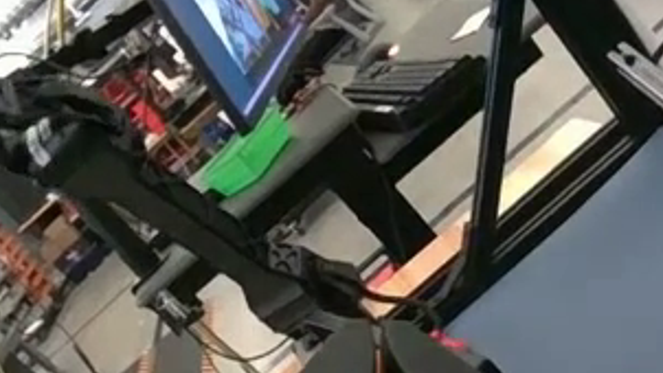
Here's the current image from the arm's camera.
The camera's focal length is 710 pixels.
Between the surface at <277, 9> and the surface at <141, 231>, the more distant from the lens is the surface at <277, 9>.
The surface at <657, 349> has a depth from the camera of 0.50 m.
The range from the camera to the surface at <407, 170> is 1.09 m.
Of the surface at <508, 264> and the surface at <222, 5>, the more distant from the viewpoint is the surface at <222, 5>.
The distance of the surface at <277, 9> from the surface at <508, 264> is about 0.79 m.
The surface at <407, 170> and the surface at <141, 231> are 0.42 m apart.
